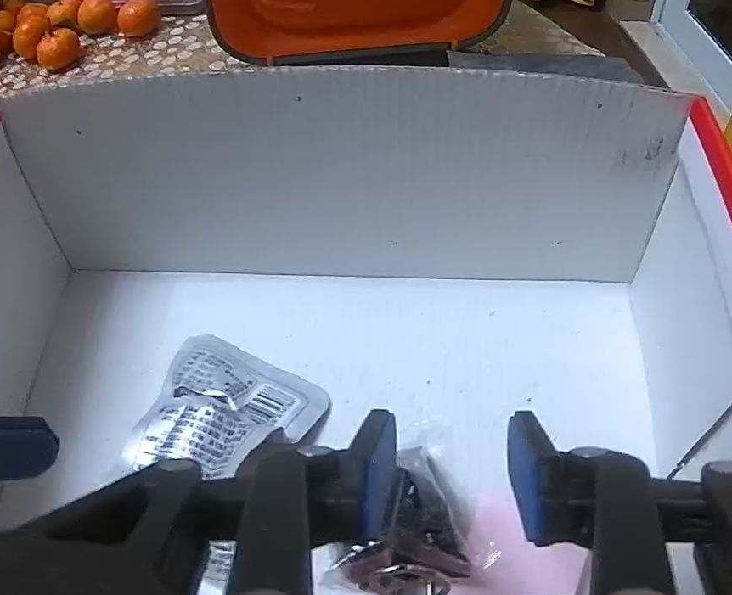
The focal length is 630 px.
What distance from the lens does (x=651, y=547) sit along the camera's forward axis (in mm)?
64

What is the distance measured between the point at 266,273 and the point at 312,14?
0.171 metres

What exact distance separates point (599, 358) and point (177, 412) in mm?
176

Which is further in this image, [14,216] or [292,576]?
[14,216]

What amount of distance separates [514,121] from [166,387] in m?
0.176

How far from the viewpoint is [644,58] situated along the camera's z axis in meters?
1.275

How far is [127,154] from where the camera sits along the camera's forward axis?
0.792 ft

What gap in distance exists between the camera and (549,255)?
268mm

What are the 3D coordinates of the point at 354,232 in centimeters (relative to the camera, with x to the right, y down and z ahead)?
(-0.5, -2.7, 26.7)

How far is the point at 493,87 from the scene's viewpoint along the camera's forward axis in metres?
0.206

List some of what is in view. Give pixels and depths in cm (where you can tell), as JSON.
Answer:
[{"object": "bag", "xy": [421, 513]}, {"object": "box", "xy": [340, 173], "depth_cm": 24.3}]

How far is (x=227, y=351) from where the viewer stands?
0.268 meters

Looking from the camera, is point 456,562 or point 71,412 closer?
point 456,562

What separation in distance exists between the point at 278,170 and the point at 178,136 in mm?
42

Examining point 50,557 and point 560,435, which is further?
point 560,435

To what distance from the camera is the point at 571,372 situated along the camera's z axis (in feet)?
0.837

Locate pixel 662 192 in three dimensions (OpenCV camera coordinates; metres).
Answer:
(0.117, -0.042, 0.230)

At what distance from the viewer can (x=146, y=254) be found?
0.290 m
